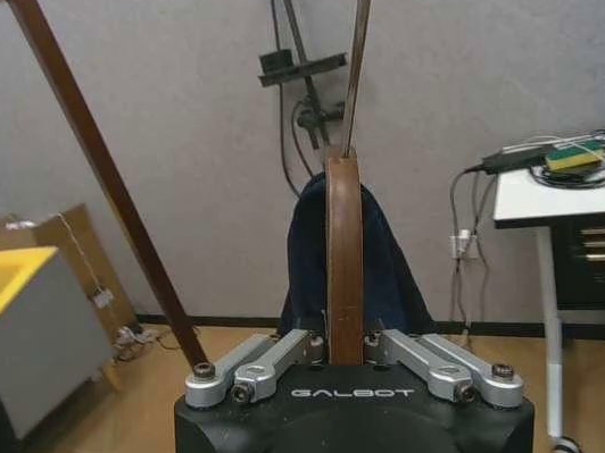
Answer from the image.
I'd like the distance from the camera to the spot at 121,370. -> Approximately 7.3 feet.
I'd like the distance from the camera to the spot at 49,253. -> Depth: 5.9 feet.
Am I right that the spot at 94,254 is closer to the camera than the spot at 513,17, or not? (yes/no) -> no
